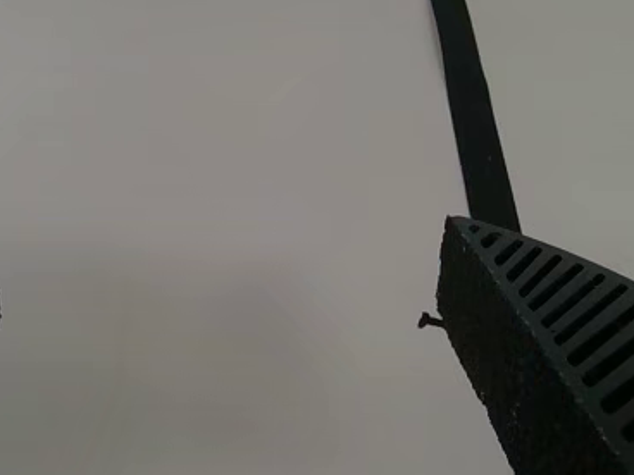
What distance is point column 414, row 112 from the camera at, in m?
about 0.404 m
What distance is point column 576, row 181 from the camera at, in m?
about 0.377 m
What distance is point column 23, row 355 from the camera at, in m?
about 0.291 m
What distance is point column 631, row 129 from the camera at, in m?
about 0.406 m
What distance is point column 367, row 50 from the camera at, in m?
about 0.437 m
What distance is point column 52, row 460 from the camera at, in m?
about 0.264 m
